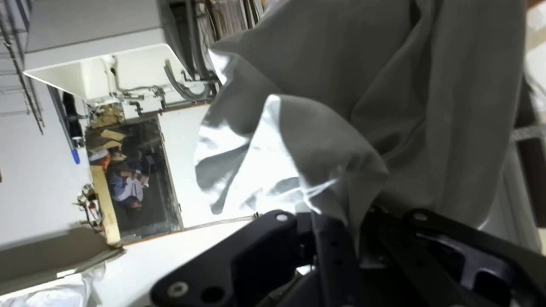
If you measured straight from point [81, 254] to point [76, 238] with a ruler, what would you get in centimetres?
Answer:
In the real scene, point [81, 254] and point [76, 238] are separated by 9 cm, point to point.
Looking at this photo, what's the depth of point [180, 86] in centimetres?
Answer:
In this image, the depth of point [180, 86] is roughly 179 cm.
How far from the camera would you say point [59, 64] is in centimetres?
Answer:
The depth at point [59, 64] is 128 cm.
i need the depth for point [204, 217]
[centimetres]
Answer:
By my estimate, point [204, 217] is 174 cm from the camera.
